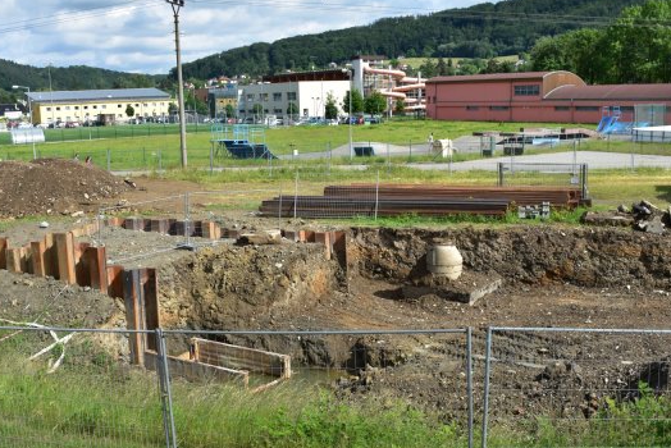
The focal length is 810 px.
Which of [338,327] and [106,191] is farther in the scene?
[106,191]

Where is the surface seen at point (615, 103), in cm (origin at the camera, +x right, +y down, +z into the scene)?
(2682, -1157, 7794)

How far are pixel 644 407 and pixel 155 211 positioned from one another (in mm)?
20491

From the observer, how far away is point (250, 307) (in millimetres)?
18821

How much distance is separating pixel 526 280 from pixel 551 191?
4443 mm

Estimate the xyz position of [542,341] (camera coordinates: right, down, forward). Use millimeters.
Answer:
(4142, 2349, 16110)

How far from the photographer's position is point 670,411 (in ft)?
30.1

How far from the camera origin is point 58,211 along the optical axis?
1030 inches

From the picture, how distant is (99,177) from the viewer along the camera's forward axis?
96.5ft

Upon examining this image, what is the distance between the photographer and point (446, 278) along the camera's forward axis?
1980 centimetres

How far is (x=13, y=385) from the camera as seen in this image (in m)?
9.32

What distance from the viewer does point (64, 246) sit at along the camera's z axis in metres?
16.8

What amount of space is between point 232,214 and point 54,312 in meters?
11.1

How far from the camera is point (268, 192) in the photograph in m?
31.5

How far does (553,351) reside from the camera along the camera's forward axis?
50.9 feet

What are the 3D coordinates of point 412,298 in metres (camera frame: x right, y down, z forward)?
(1.93, 1.87, 20.08)

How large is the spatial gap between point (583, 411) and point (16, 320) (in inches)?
394

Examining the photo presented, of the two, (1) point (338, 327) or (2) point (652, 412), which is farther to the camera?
(1) point (338, 327)

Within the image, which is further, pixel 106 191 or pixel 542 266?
pixel 106 191

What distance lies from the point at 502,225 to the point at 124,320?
11.2m

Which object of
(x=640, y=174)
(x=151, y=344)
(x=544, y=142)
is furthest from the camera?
(x=544, y=142)

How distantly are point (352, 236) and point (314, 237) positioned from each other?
4.56 ft

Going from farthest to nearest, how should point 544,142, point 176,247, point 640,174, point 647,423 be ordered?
point 544,142, point 640,174, point 176,247, point 647,423
